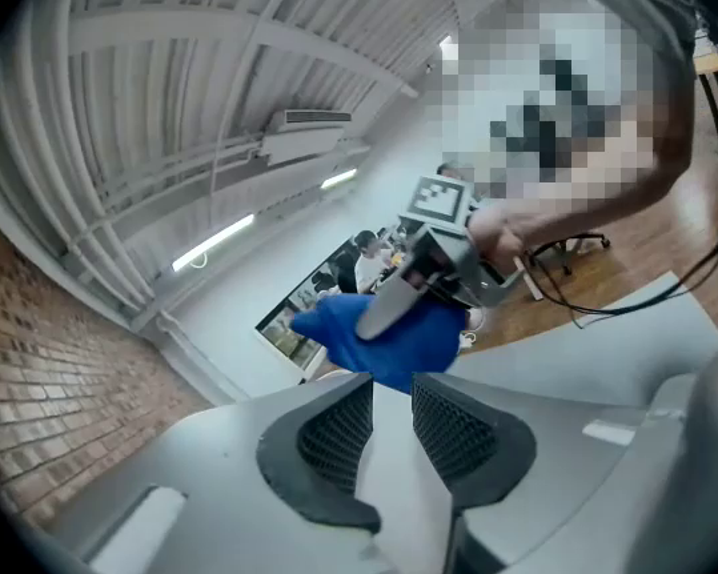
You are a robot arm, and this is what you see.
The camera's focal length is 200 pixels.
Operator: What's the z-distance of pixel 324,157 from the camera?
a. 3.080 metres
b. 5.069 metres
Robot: a.
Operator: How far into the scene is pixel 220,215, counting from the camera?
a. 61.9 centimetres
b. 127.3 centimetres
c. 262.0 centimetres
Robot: c.
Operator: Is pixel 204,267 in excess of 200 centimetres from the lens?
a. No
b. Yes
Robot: b.
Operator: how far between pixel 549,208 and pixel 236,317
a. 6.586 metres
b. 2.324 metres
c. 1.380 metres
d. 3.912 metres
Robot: d.
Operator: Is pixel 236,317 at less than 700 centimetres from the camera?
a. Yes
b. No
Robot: a.
